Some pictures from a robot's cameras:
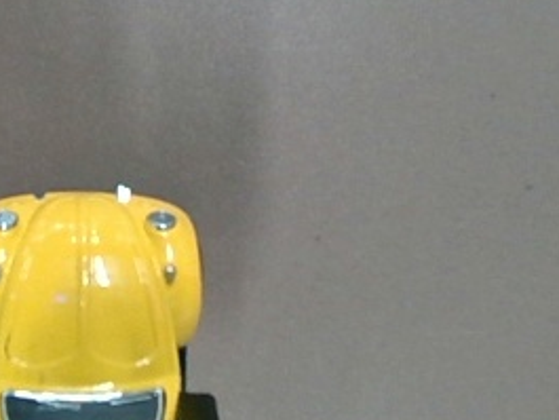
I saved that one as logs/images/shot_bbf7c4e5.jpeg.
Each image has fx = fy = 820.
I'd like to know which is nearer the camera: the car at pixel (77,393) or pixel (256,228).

the car at pixel (77,393)

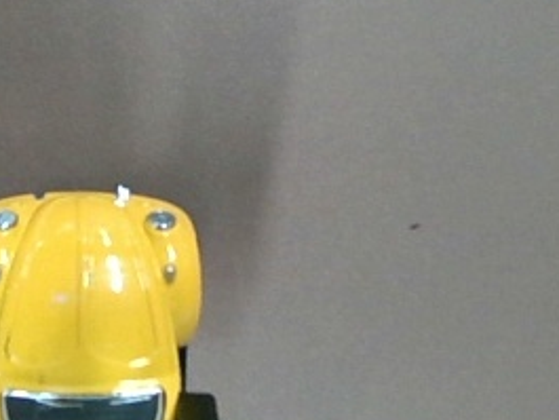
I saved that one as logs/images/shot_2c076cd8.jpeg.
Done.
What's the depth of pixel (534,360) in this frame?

about 0.196 meters

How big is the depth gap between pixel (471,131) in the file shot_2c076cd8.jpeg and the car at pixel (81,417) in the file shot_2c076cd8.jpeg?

about 0.049 meters

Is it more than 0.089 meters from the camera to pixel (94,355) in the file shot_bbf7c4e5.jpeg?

yes

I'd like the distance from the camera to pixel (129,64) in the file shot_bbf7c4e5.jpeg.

about 0.167 meters

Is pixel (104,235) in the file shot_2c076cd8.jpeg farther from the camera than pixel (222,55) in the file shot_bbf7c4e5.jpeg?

no

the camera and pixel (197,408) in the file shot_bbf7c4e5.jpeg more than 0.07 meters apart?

yes

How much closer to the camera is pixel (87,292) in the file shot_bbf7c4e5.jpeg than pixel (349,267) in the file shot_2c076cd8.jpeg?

0.043 meters

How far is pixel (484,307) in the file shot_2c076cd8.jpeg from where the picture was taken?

about 0.192 meters

